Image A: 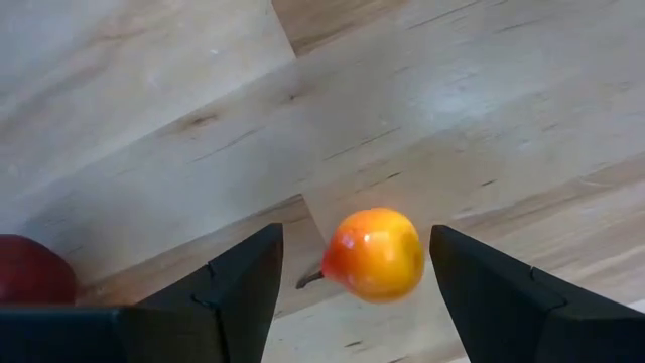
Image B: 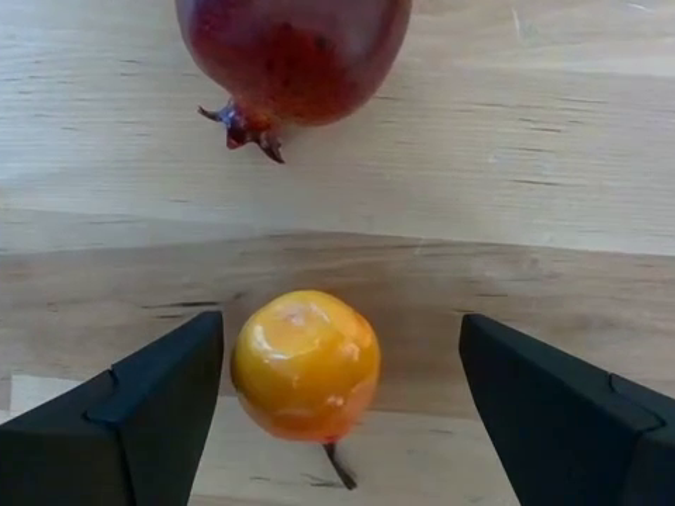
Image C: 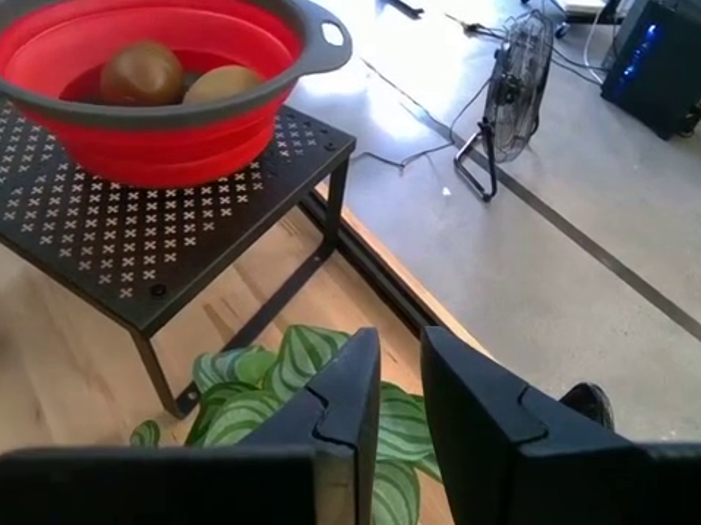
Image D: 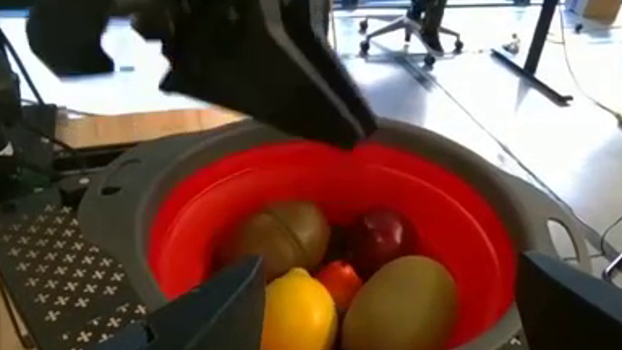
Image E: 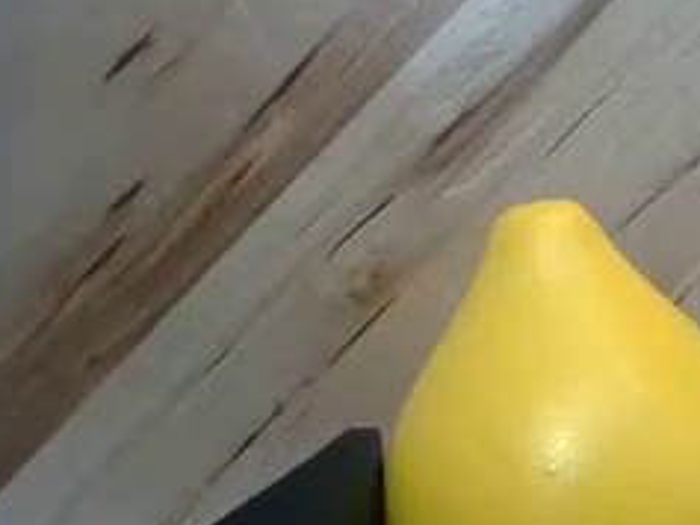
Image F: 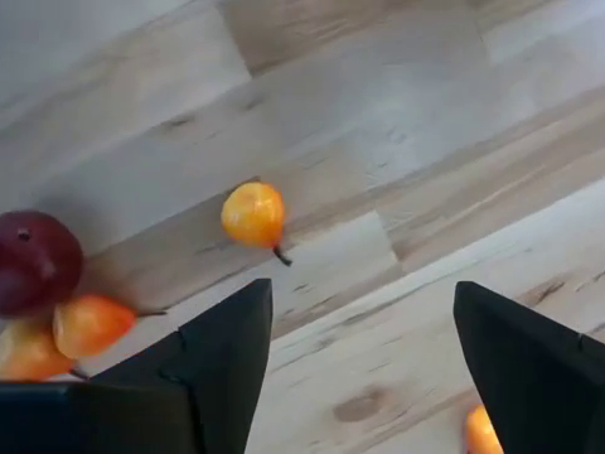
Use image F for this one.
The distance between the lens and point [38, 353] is 0.201 m.
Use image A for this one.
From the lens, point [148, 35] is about 0.116 m away.
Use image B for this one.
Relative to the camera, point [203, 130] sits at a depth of 0.117 m.
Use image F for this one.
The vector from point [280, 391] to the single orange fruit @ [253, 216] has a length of 0.112 m.
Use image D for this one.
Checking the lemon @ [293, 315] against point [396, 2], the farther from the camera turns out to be point [396, 2].
